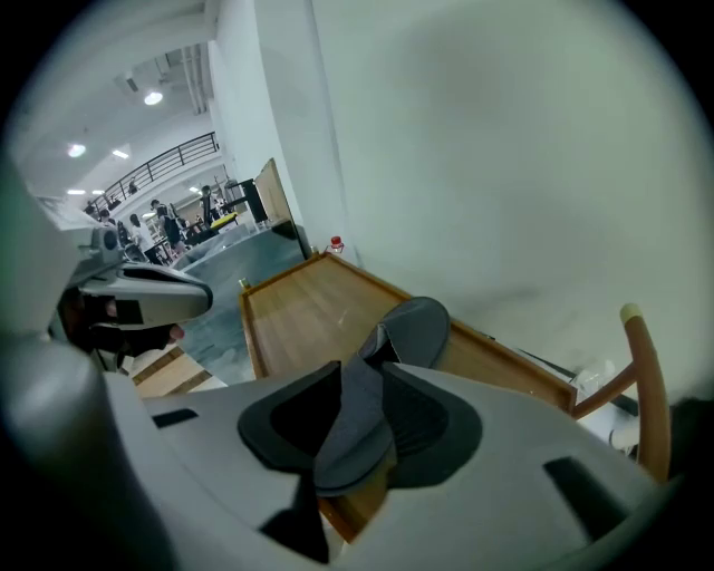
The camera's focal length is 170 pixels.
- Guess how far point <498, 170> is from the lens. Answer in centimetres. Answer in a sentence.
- The camera is separated from point <498, 170> by 19.8 cm.
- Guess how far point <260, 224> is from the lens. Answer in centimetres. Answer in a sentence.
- The camera is separated from point <260, 224> by 53.9 cm.
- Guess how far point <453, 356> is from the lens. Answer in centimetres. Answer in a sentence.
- The camera is separated from point <453, 356> by 22.0 cm.
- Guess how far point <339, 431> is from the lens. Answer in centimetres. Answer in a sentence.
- The camera is separated from point <339, 431> by 15.7 cm.
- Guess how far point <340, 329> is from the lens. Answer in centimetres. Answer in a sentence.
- The camera is separated from point <340, 329> by 30.0 cm.
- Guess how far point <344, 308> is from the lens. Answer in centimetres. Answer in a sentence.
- The camera is separated from point <344, 308> by 34.3 cm.
